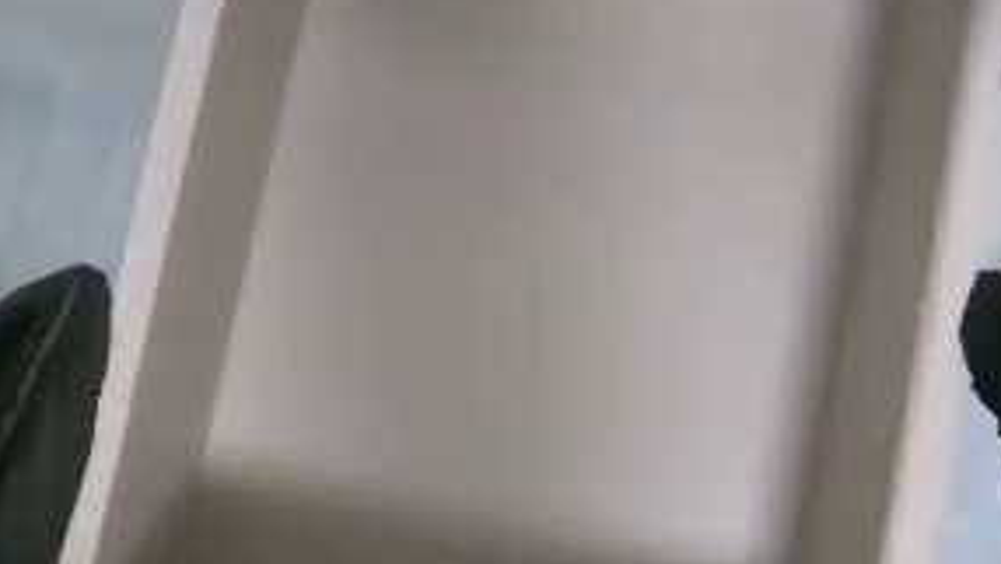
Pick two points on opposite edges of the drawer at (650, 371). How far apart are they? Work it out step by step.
True span ≈ 35.0 cm
Edges: (125, 268), (946, 430)
Span in the image = √((946 - 125)² + (430 - 268)²) = 837 px
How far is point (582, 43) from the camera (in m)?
0.616
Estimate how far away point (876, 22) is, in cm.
59.3
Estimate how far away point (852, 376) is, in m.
0.563
